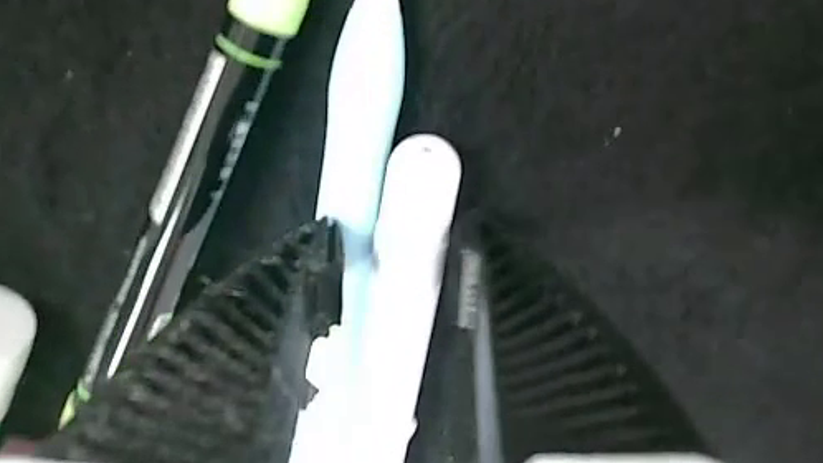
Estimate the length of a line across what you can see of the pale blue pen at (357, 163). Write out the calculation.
Actual size ~ 1.0 cm
Endpoints: (323, 158), (383, 167)
Size in the image = sqrt((383 - 323)**2 + (167 - 158)**2) = 61 px
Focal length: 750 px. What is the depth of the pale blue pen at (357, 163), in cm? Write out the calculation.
Distance = focal length * actual size / size in the image = 750 * 1.0 / 61 = 12.3 cm
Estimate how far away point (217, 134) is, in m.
0.114
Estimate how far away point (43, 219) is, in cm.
13.6
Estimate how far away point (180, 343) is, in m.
0.100
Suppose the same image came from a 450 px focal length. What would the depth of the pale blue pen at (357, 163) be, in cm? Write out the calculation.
Distance = focal length * actual size / size in the image = 450 * 1.0 / 61 = 7.4 cm
